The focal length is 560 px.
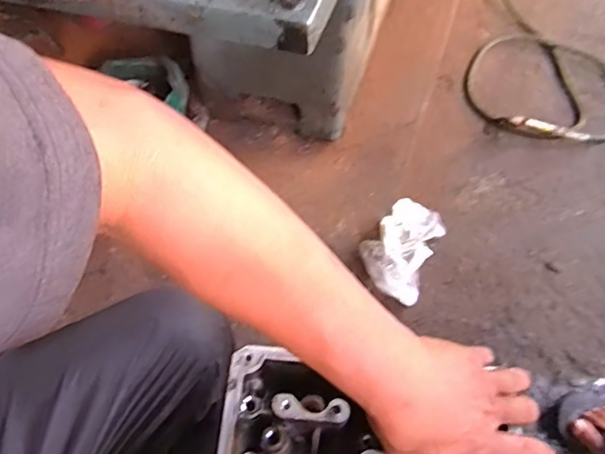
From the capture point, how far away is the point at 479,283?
3.645 ft

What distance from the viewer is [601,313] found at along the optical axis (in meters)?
1.096

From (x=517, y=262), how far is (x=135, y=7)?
0.880 meters

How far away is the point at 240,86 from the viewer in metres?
1.194

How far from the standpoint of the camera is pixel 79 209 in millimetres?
215

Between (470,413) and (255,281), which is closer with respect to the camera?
(255,281)

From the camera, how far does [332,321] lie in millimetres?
304

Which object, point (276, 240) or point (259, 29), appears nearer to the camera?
point (276, 240)

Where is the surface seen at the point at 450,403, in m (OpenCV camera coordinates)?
(0.095, 0.113, 0.358)

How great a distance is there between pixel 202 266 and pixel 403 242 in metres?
0.854

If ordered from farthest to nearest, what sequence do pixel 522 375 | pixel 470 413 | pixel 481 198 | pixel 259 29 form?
1. pixel 481 198
2. pixel 259 29
3. pixel 522 375
4. pixel 470 413

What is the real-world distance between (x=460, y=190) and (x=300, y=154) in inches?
14.23

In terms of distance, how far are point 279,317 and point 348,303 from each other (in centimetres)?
4.4

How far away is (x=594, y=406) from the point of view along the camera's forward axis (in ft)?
3.156

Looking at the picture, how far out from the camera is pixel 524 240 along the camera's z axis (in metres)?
1.180

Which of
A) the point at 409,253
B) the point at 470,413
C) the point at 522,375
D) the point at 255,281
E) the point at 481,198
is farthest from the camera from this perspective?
the point at 481,198

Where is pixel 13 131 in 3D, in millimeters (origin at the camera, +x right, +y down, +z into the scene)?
(-100, -33, 190)

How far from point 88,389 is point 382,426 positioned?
0.943 ft

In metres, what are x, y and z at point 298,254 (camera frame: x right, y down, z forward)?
(-0.002, 0.014, 0.288)

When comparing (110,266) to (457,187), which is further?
(457,187)

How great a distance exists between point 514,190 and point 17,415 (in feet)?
3.567

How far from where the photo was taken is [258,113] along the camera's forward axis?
1.229 metres

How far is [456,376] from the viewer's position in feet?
1.218
